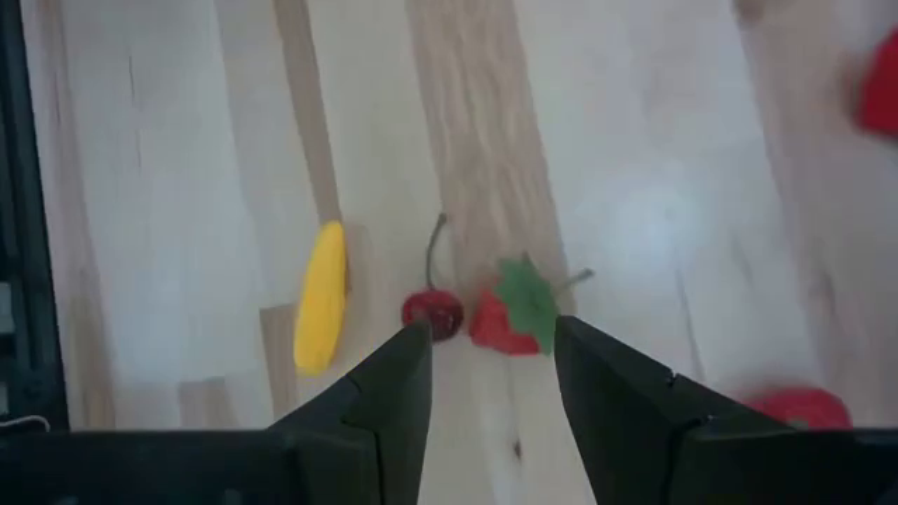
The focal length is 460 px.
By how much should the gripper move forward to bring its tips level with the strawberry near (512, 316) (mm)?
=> Around 54 millimeters to go.
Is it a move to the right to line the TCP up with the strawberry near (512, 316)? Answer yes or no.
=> yes
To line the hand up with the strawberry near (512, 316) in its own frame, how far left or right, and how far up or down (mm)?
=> Go 12 millimeters right and 24 millimeters down.
